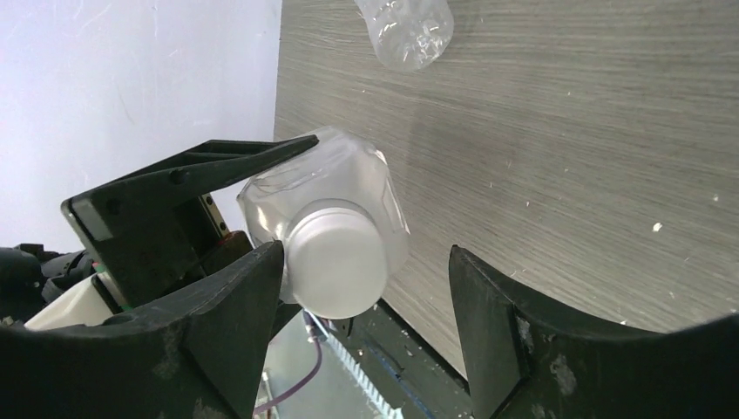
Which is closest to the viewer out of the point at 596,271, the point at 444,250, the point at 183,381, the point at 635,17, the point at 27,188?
the point at 183,381

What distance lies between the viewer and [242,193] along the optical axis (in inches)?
7.59

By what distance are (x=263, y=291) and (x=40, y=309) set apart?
0.555 ft

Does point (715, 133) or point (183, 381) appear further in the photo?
point (715, 133)

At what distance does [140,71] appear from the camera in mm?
586

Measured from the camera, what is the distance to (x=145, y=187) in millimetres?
178

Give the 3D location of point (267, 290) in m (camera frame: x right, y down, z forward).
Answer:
(-0.036, 0.027, 0.129)

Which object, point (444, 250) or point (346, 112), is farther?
point (346, 112)

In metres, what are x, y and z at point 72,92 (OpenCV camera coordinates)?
(-0.442, -0.174, 0.551)

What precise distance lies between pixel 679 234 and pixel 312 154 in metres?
0.201

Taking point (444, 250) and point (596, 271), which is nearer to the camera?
point (596, 271)

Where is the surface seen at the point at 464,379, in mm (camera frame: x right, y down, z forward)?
(85, 153, 341)

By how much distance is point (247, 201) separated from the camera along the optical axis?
7.42 inches

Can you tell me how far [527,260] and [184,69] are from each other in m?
0.607

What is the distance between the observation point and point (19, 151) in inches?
21.47

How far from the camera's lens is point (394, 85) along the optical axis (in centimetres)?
38.5

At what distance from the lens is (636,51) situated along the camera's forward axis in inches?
8.20

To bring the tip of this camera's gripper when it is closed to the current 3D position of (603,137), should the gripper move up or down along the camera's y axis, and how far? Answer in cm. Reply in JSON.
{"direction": "up", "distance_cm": 6.1}

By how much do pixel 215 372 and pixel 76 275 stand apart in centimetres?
19.0

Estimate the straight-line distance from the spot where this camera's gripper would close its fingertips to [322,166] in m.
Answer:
0.060

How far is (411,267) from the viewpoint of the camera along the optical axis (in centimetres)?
38.8

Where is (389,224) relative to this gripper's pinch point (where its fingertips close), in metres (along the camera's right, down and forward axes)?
(0.011, -0.010, 0.030)

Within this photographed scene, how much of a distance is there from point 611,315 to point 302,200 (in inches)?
7.96

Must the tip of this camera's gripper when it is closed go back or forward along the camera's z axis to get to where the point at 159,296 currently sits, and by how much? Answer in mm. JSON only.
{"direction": "forward", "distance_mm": 42}

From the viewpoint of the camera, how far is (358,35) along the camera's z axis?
0.427 metres

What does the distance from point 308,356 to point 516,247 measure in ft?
1.484

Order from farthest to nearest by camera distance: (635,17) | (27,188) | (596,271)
(27,188) → (596,271) → (635,17)
